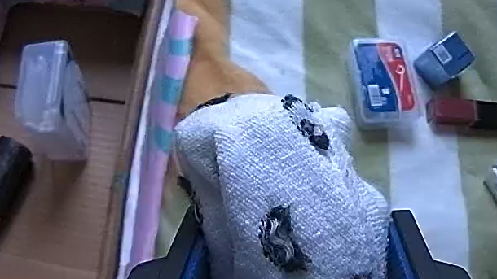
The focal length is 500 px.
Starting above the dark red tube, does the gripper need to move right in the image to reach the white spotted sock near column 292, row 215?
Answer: No.
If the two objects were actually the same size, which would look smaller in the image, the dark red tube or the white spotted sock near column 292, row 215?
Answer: The dark red tube.
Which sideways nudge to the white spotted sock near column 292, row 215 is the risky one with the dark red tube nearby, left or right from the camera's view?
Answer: Right.
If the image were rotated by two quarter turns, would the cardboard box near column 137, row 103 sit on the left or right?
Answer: Right.
